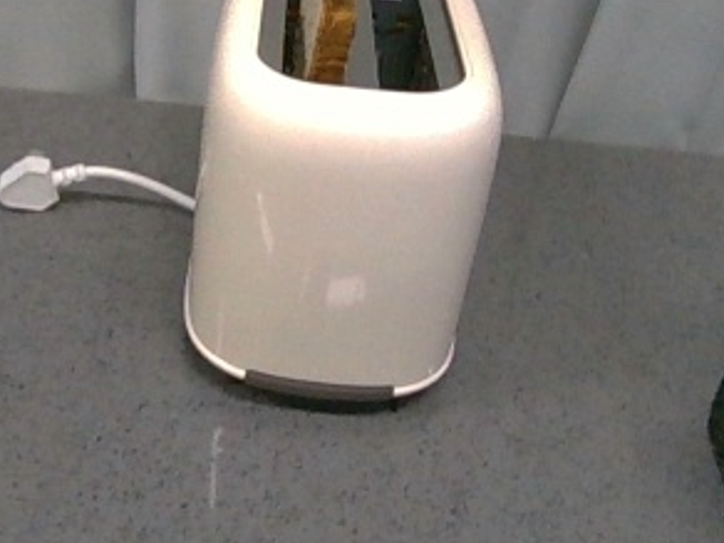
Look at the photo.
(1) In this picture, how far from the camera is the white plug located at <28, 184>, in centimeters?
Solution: That's 58.5cm.
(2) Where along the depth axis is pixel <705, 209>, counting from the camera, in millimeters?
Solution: Its depth is about 711mm.
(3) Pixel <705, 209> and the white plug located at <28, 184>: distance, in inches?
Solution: My estimate is 17.7in.
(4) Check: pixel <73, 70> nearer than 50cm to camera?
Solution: no
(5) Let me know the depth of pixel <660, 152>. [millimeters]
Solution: 769mm or so.
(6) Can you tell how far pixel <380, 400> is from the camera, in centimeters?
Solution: The camera is 49.5cm from pixel <380, 400>.
